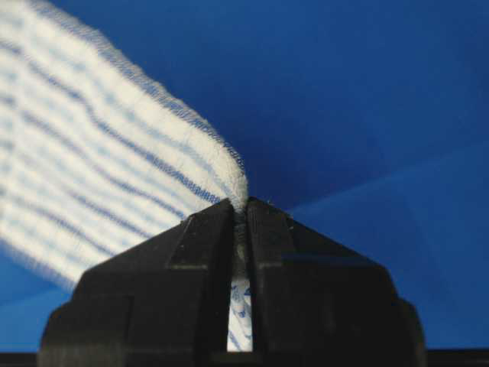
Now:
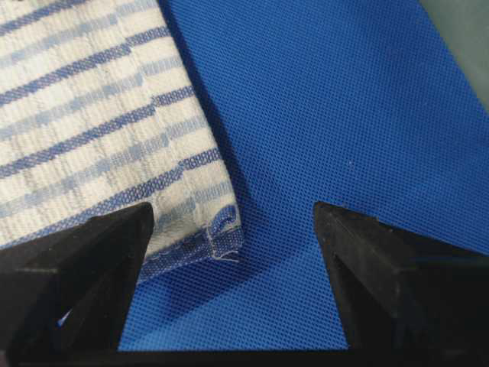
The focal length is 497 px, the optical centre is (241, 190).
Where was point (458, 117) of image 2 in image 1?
out of view
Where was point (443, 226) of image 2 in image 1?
out of view
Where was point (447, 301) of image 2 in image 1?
on the gripper
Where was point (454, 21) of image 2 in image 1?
out of view
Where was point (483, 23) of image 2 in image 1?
out of view
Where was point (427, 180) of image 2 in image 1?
out of view
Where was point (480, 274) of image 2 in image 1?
on the gripper
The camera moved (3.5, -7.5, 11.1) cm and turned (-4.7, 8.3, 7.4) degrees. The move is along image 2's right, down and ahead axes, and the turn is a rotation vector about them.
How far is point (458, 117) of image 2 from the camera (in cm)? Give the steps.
Match in image 1: out of view, so can't triangulate
Depth by eye ~ 20.0 cm
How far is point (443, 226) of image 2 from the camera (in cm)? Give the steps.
Match in image 1: out of view, so can't triangulate
Depth by eye ~ 18.8 cm
